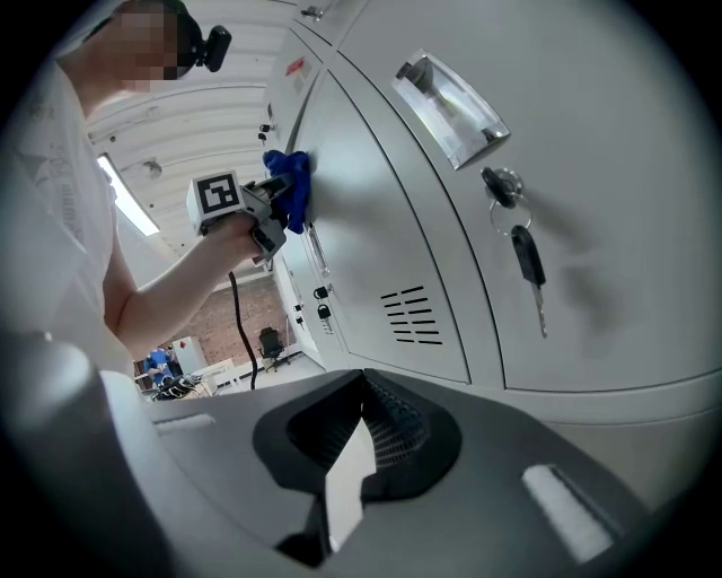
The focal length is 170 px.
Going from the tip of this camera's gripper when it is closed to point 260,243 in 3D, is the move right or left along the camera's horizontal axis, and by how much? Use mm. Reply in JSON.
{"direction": "left", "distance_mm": 159}

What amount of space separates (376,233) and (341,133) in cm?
13.4

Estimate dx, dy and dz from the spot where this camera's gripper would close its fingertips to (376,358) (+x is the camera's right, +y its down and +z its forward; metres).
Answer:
(0.027, 0.059, 0.150)

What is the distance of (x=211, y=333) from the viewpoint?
3162mm

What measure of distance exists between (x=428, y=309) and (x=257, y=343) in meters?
4.996

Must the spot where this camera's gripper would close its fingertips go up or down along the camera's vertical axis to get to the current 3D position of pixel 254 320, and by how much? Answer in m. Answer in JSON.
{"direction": "down", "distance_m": 0.810}

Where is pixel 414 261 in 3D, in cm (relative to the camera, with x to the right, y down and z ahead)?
(4.5, -2.3, 14.5)

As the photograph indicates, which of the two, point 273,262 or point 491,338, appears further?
point 273,262

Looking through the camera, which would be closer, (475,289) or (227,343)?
(475,289)

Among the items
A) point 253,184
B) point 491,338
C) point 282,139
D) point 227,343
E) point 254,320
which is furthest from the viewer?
point 254,320

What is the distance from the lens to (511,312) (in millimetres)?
89

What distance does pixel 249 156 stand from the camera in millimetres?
1381

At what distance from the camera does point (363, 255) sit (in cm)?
20.3

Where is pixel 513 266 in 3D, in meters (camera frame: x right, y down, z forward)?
(0.090, -0.012, 0.082)

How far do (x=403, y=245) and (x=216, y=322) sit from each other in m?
4.779

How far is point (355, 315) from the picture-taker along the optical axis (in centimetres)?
26.8

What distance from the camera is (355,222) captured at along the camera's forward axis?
0.640 ft

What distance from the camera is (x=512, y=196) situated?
0.055 m

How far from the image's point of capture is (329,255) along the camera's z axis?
279 mm

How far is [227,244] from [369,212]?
0.207 m

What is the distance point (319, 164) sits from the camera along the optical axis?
0.219m

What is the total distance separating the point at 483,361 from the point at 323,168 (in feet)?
0.977

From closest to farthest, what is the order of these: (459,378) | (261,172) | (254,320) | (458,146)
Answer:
1. (458,146)
2. (459,378)
3. (261,172)
4. (254,320)

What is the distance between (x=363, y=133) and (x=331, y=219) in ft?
0.413

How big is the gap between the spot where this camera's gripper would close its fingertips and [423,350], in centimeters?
9.3

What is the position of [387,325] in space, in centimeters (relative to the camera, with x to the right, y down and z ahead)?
(3.0, 4.7, 20.5)

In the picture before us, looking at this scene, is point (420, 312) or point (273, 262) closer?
point (420, 312)
